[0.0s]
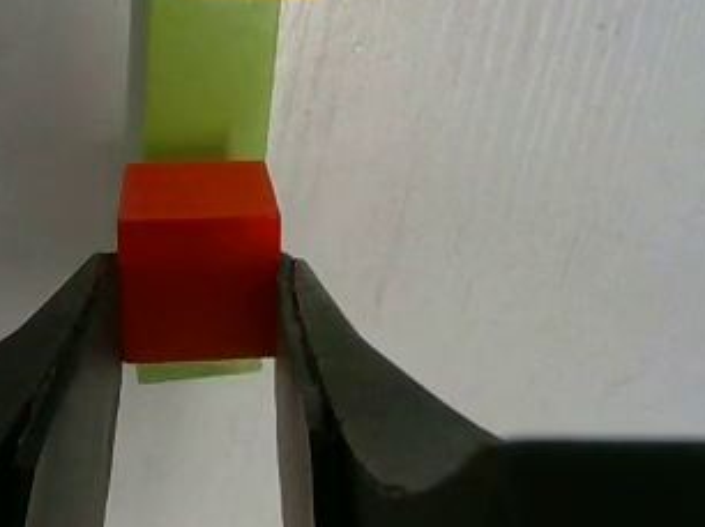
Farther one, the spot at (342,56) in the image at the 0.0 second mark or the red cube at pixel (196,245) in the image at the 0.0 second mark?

spot at (342,56) in the image at the 0.0 second mark

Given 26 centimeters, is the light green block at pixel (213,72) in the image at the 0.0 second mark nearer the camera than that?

Yes

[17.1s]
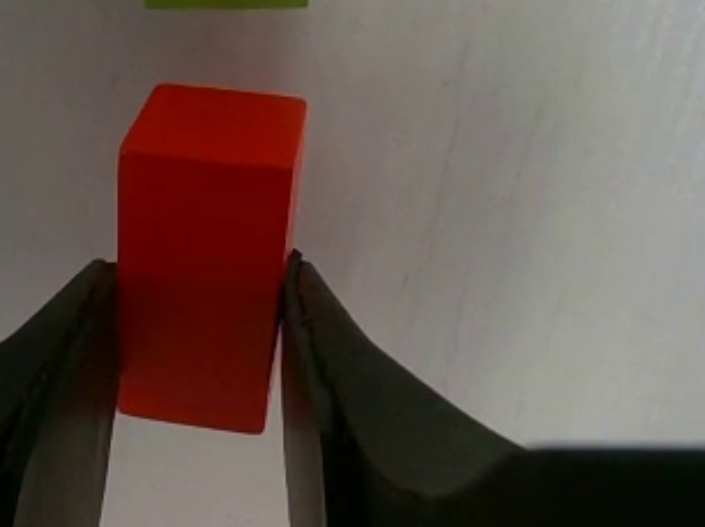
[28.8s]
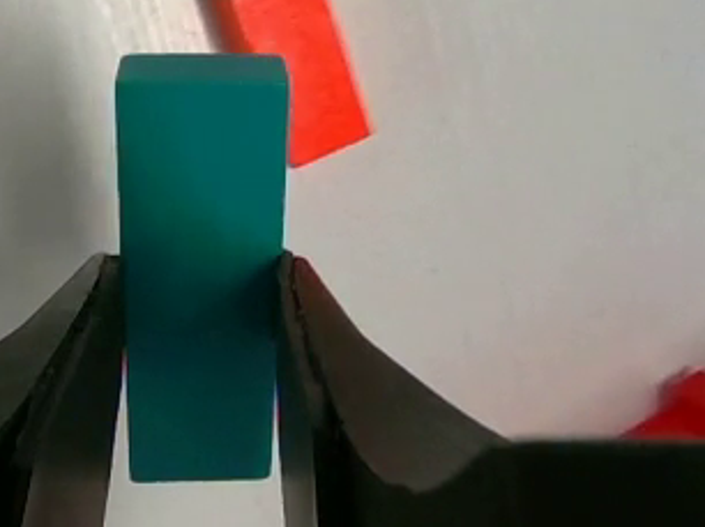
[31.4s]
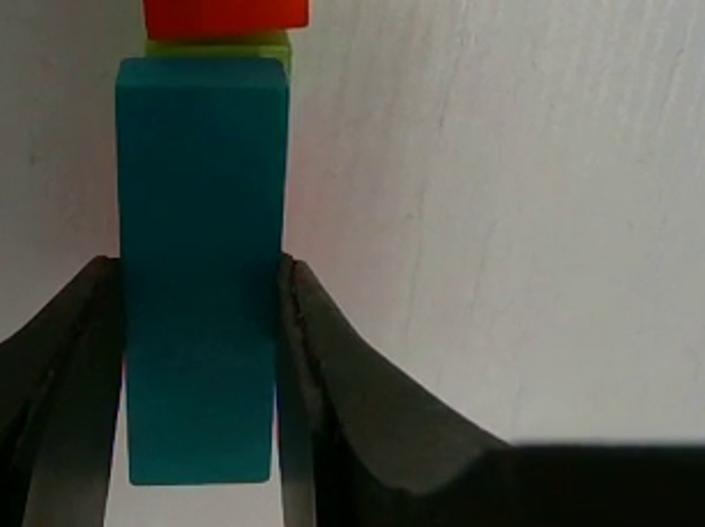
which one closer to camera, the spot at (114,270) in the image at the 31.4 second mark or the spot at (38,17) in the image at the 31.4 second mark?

spot at (114,270) in the image at the 31.4 second mark

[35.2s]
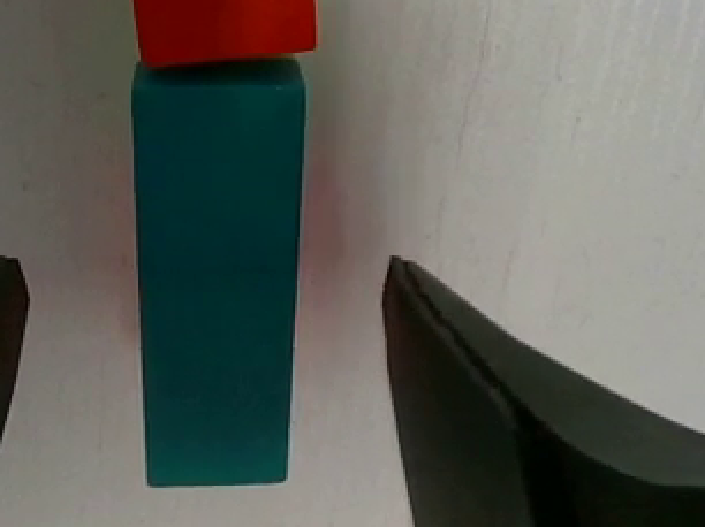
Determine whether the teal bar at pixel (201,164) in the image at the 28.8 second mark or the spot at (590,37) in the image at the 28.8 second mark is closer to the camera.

teal bar at pixel (201,164) in the image at the 28.8 second mark

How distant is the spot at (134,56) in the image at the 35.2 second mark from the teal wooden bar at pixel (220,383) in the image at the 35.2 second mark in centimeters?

6.0

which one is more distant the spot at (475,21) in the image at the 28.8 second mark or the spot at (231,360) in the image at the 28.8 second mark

spot at (475,21) in the image at the 28.8 second mark

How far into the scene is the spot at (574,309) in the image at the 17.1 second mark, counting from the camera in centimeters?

19.7

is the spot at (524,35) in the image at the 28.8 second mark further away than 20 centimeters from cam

Yes

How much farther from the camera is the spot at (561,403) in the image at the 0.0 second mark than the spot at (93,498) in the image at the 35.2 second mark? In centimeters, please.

3.6

